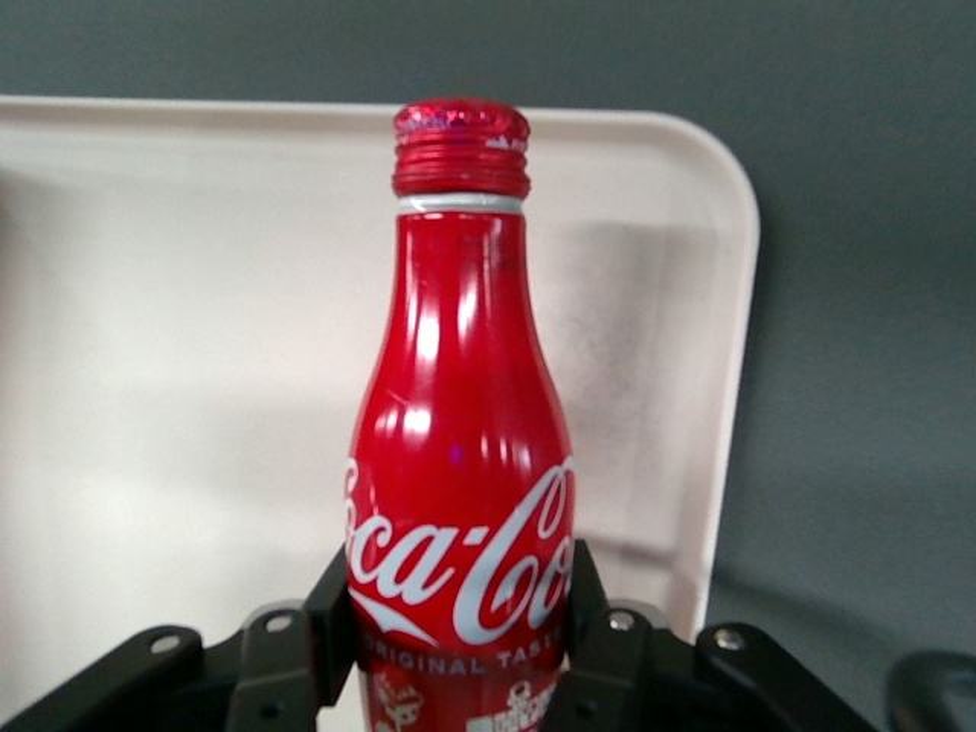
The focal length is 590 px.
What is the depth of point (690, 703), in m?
0.094
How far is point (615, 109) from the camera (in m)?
0.189
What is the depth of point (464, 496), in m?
0.106
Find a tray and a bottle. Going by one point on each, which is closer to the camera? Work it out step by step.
Tray: pixel (199, 250), depth ≈ 22.5 cm
Bottle: pixel (459, 479), depth ≈ 10.6 cm
Comparison: 10.6 < 22.5
Answer: bottle
